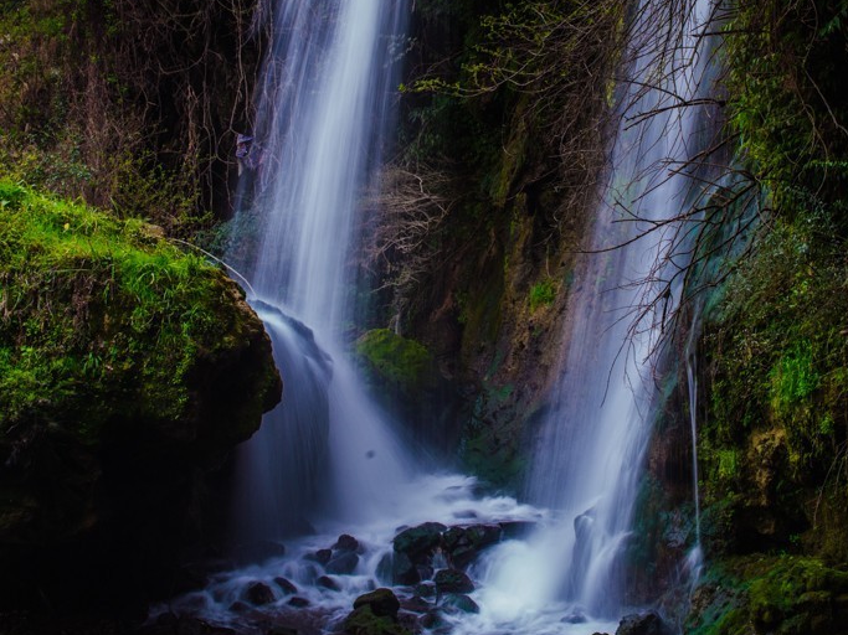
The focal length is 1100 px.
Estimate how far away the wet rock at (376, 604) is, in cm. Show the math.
Edges: (353, 604), (399, 604)
Actual size ≈ 32.2 cm
Size in the image = 399 − 353 = 46 px
Distance = focal length × actual size ÷ size in the image = 1100 × 32.2 ÷ 46 = 770.0 cm
